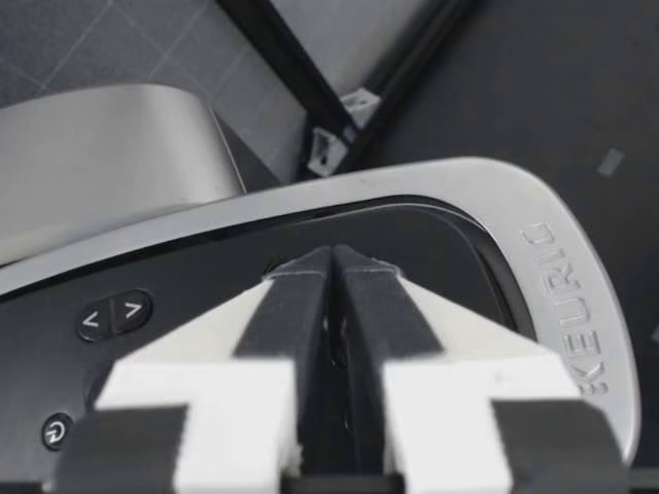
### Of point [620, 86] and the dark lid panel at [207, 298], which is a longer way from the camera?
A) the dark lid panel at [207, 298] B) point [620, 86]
B

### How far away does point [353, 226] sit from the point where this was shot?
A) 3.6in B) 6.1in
B

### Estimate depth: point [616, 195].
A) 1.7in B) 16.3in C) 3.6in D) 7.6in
B

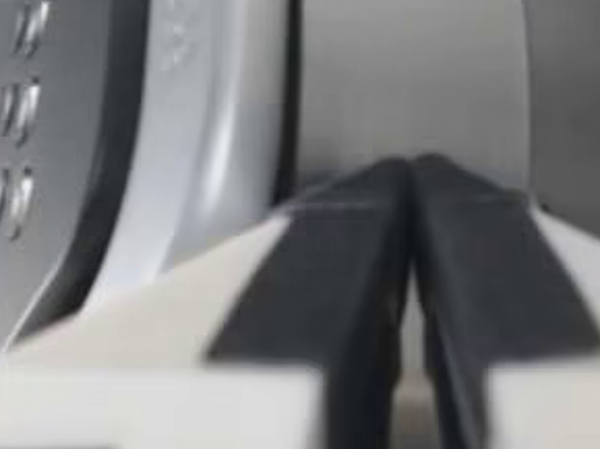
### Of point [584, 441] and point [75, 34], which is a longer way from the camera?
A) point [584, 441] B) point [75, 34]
B

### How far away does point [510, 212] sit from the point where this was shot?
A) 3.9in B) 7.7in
A

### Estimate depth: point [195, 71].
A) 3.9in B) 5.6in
B

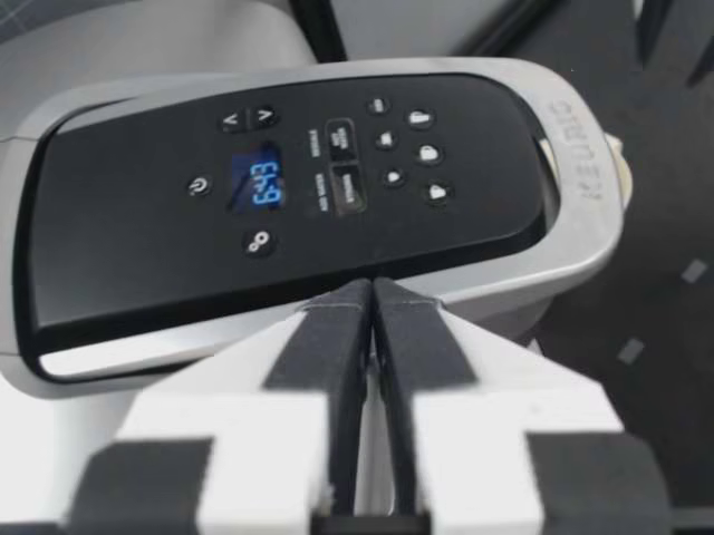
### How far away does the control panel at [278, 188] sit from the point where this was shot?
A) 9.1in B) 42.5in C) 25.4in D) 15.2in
A

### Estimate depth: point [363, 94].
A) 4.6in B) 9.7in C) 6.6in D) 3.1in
B

